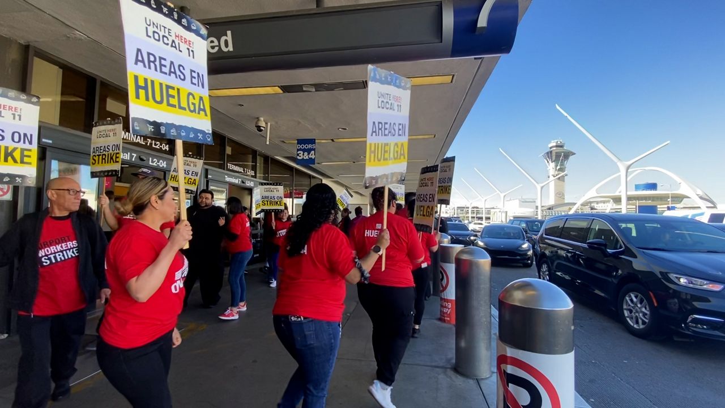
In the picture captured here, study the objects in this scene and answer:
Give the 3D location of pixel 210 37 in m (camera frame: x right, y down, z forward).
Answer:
(-1.37, -1.50, 3.15)

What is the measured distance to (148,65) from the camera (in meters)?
2.03

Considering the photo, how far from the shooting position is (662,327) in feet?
15.7

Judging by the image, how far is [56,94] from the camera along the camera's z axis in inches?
206

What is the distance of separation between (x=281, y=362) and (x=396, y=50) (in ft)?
11.4

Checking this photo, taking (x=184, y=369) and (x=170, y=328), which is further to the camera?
(x=184, y=369)

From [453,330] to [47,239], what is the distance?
4.85 m

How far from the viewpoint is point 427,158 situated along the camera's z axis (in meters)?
14.0

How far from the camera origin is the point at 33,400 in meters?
2.50

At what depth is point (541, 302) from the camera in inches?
76.1

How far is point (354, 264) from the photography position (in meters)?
2.16

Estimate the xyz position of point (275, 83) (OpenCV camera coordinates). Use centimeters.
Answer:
(-145, -201, 585)

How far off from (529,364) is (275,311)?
151cm

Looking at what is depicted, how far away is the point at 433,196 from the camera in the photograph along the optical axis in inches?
159

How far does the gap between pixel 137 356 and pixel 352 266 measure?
1.20 meters

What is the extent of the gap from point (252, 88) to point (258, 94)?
0.88 feet

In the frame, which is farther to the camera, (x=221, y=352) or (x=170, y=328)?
(x=221, y=352)

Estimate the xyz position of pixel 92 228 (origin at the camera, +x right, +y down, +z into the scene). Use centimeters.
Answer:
(-235, 21, 305)

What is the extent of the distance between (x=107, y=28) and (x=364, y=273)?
4.43 metres

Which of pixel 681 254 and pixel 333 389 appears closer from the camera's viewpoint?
pixel 333 389

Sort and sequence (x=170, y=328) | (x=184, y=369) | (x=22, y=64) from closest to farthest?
(x=170, y=328)
(x=184, y=369)
(x=22, y=64)

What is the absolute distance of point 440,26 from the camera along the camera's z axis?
2.83 metres

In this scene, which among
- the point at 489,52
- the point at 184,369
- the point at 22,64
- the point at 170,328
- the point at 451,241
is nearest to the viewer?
the point at 170,328
